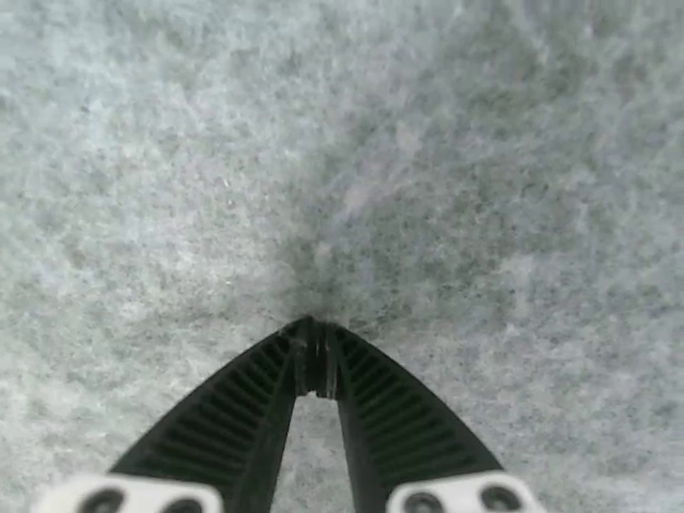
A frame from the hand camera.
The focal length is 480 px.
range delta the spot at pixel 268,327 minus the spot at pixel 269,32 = 2.1 centimetres
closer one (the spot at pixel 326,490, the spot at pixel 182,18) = the spot at pixel 182,18
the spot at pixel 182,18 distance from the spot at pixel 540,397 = 12.2 centimetres
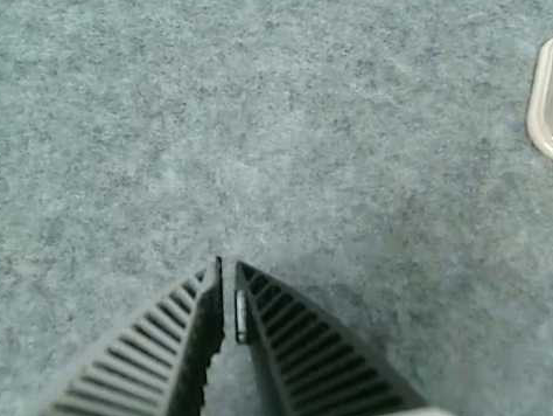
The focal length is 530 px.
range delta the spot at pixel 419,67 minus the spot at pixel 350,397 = 11.4 centimetres
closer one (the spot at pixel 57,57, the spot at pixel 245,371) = the spot at pixel 245,371
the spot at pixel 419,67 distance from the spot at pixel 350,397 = 14.7 centimetres
